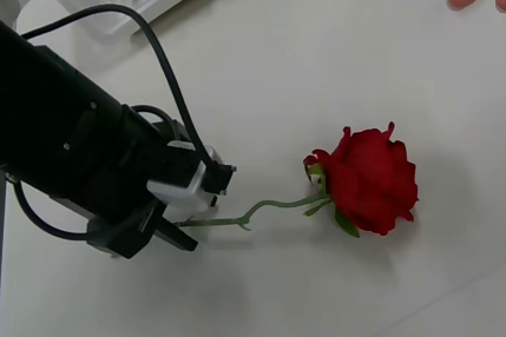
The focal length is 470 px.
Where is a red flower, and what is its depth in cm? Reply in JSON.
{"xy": [370, 179], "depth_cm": 32.4}
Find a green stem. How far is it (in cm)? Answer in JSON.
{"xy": [242, 222], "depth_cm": 41.8}
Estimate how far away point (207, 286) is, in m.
0.407
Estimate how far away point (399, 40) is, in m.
0.458
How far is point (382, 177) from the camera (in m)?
0.322
